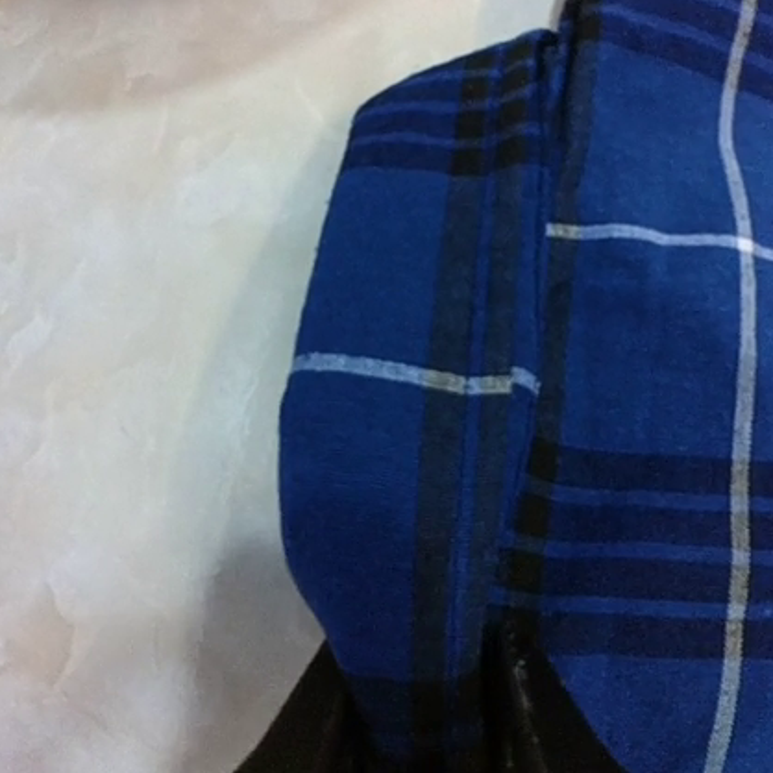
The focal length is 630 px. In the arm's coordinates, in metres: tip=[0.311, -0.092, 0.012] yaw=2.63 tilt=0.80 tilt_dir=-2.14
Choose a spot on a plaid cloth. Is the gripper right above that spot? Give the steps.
Plaid cloth: pixel (657, 383)
Spot straight below the gripper: (429, 651)
Gap right in the image: about 0.040 m
Gap up in the image: about 0.045 m
Image right, in the arm's axes = (cos(yaw), sin(yaw)) = (cos(2.63), sin(2.63)) = (-0.872, 0.490)
Image up, in the arm's axes = (-sin(yaw), cos(yaw)) = (-0.490, -0.872)
Move = gap right * image right + gap up * image up = 0.040 * (-0.872, 0.490) + 0.045 * (-0.490, -0.872) = (-0.057, -0.020) m
Target = tip + move = (0.311, -0.092) + (-0.057, -0.020) = (0.254, -0.112) m
Length of the move = sqrt((-0.057)^2 + (-0.020)^2) = 0.060 m
Lined up (within 0.02 m)? 0.060 >= 0.02, so no
